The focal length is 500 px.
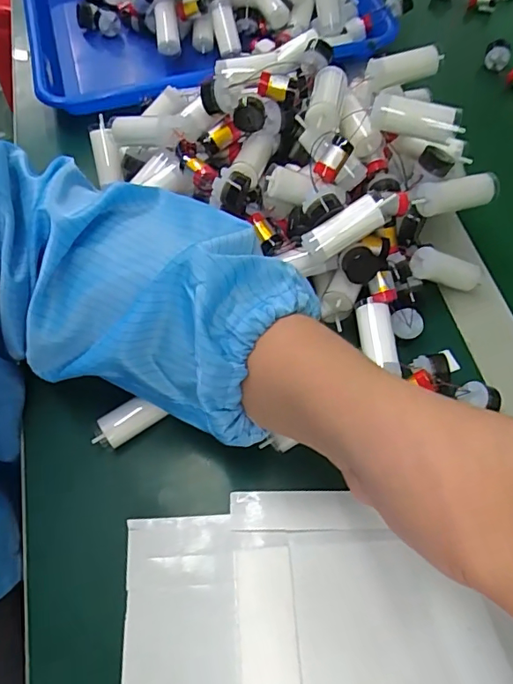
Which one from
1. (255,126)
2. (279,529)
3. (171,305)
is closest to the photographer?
(171,305)

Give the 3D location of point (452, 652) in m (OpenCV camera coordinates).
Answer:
(0.100, 0.158, 0.255)

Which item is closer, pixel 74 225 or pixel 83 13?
pixel 74 225

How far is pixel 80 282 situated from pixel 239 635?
0.198 m

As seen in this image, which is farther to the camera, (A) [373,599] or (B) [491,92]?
(B) [491,92]

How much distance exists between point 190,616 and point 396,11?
527 mm

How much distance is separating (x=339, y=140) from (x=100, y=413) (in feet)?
0.730

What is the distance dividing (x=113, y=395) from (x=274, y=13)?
380mm

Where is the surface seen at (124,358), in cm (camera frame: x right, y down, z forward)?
(-6.4, 0.8, 24.4)

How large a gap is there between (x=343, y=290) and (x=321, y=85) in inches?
4.98

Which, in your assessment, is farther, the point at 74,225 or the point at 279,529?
the point at 279,529

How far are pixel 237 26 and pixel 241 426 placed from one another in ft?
1.375

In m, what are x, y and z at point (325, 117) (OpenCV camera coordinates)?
(0.042, -0.135, 0.302)

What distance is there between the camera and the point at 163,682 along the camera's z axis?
0.249 m

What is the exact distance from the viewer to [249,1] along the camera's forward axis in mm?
487

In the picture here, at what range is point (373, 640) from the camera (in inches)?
10.42

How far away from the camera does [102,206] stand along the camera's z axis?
26.0 centimetres

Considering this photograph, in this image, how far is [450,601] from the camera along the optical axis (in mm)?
265

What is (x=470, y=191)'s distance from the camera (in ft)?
1.065

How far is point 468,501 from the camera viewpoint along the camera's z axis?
171 mm

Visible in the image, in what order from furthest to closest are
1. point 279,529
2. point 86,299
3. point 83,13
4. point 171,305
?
1. point 83,13
2. point 279,529
3. point 86,299
4. point 171,305

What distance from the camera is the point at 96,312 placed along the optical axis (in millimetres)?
251

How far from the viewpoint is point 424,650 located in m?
0.259
